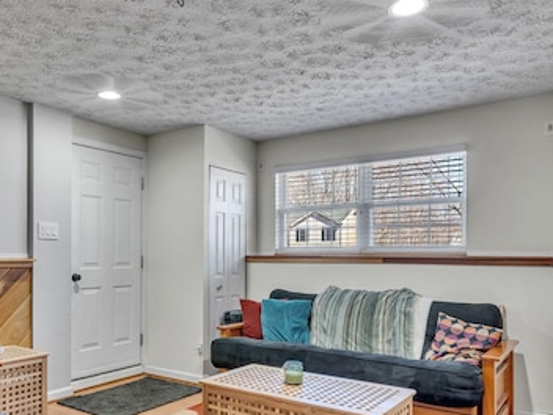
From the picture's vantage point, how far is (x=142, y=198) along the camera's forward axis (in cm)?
478

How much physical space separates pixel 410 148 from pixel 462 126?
421mm

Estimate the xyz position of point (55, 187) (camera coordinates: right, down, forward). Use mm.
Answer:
(-1700, -148, 3874)

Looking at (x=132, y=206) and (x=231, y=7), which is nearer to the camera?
(x=231, y=7)

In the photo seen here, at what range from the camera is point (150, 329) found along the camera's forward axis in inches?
184

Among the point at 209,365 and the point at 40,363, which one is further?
the point at 209,365

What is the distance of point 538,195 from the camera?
380 cm

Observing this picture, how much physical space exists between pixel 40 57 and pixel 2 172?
107 centimetres

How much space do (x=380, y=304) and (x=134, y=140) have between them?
265 centimetres

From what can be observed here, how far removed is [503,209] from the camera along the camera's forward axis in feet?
12.9

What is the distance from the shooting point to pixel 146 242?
4745mm

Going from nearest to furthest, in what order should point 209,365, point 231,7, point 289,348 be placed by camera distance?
point 231,7, point 289,348, point 209,365

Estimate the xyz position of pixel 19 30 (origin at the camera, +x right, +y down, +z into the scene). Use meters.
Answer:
(-1.30, -0.89, 2.61)

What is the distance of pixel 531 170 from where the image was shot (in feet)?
12.6

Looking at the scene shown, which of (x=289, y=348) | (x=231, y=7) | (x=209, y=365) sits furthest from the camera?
(x=209, y=365)

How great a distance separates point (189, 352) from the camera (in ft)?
14.5

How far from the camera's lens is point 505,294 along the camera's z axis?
3.71 meters

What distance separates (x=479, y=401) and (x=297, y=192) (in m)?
2.59

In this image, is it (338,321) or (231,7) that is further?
(338,321)

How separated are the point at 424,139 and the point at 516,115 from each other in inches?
26.2

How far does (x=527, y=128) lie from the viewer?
387cm

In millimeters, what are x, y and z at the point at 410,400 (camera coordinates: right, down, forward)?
(635, 918, 2421)

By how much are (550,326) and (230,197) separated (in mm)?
2745
